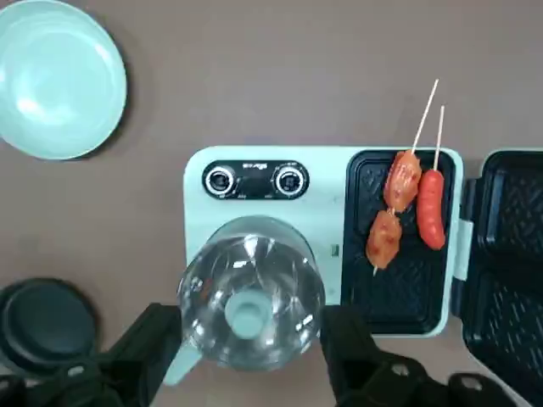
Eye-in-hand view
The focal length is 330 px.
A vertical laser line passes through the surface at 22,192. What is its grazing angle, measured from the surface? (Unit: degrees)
90°

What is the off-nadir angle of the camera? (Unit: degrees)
9°

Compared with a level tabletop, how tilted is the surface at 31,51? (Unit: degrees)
5°

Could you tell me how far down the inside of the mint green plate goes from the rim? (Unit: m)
0.014 m

